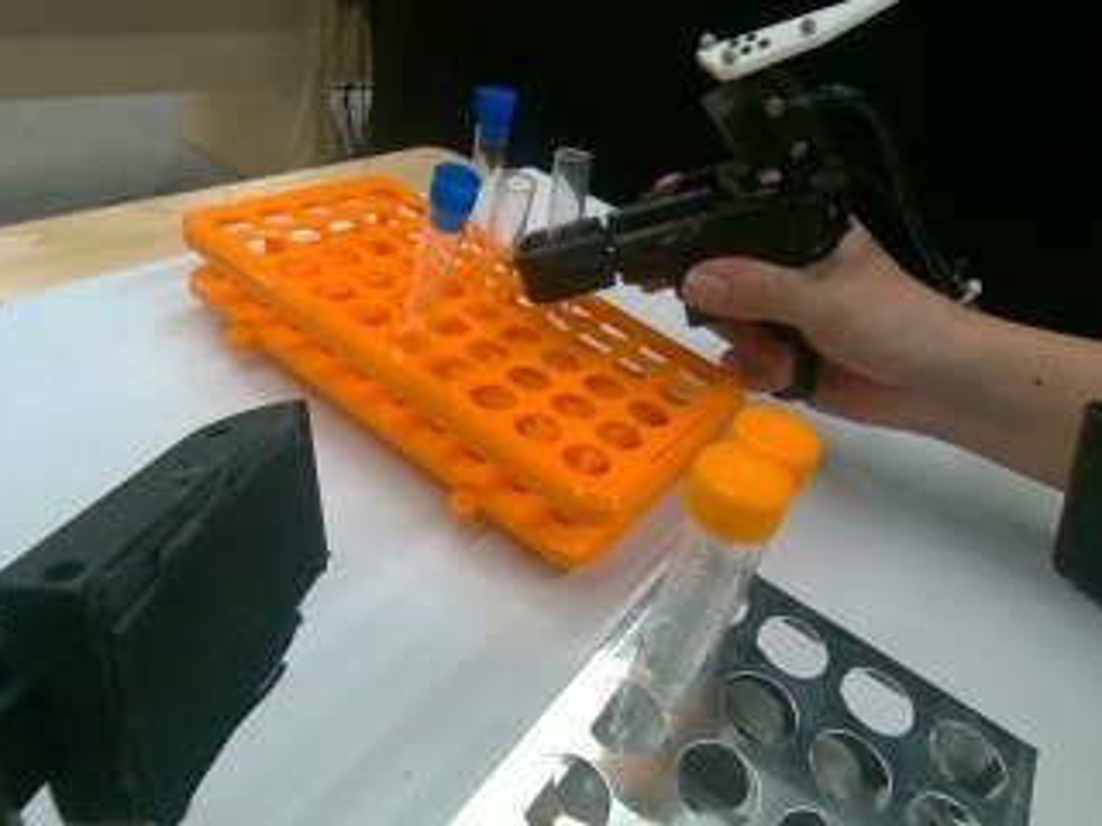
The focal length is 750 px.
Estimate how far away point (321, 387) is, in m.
0.31
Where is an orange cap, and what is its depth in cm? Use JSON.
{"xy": [769, 428], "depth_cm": 17.0}
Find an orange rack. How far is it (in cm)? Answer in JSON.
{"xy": [542, 400], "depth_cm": 29.0}
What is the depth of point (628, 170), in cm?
126.8
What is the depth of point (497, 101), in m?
0.32
